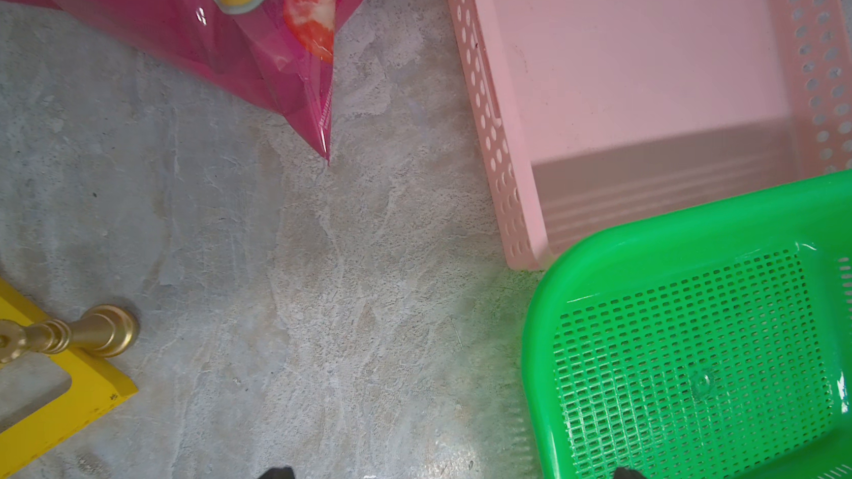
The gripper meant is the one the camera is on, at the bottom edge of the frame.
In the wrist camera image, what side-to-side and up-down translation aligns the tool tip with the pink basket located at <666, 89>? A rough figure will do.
Right: 18 centimetres; up: 10 centimetres
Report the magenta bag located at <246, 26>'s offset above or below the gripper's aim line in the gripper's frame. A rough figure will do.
Up: 12 centimetres
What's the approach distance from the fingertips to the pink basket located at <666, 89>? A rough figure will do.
27 centimetres
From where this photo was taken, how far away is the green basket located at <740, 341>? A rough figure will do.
30 centimetres
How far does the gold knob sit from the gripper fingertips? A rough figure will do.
23 centimetres
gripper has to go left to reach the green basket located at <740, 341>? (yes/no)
No
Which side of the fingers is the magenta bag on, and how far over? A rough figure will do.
Left: 9 centimetres
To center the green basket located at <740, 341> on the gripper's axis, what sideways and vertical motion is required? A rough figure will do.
Right: 25 centimetres; down: 9 centimetres
